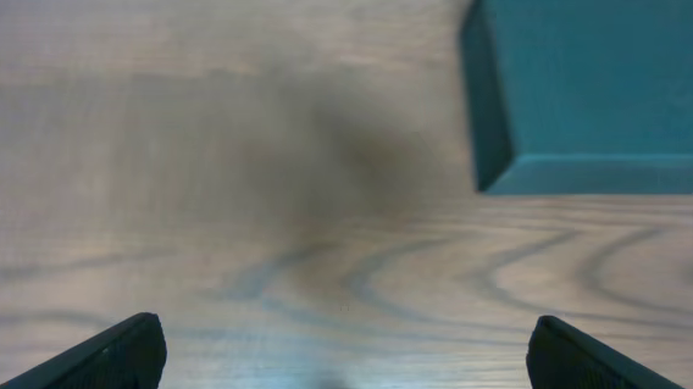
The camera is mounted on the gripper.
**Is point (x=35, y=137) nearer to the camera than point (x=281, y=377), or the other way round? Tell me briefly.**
Point (x=281, y=377) is closest.

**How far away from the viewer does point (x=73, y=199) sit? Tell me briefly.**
35.7 centimetres or so.

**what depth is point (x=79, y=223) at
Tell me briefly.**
Around 35.0 centimetres.

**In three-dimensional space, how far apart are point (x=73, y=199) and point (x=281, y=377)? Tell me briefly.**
They're about 24.6 centimetres apart.

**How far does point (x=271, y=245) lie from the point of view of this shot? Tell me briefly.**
Roughly 34.8 centimetres.

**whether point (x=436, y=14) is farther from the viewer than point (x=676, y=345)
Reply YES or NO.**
YES

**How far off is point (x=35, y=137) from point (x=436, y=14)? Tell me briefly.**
Best guess: 42.6 centimetres.

